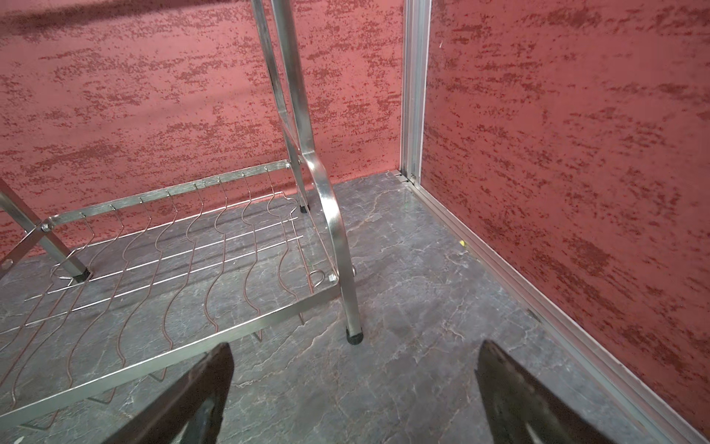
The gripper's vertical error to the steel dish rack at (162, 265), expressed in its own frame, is 12.3 cm down.
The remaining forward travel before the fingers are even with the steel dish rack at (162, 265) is 21.9 cm.
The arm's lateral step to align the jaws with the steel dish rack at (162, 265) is 26.6 cm to the left.
